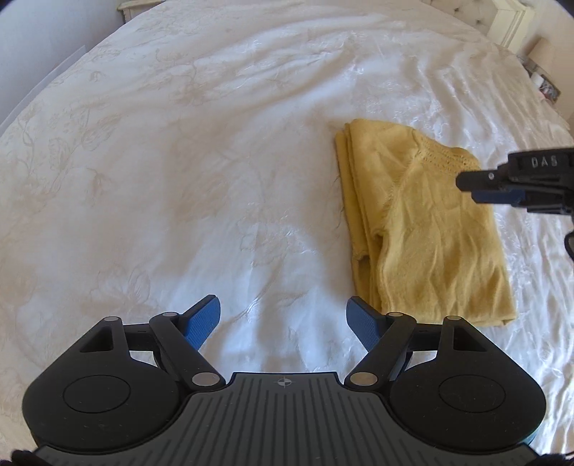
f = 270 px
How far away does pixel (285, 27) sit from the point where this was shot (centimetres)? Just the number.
42.9

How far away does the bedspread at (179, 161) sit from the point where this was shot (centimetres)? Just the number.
25.2

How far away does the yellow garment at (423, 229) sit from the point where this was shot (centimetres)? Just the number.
25.3

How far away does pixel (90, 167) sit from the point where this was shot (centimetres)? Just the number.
23.0

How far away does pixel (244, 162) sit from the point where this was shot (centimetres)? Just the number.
26.3

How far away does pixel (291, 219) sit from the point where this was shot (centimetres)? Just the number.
24.4

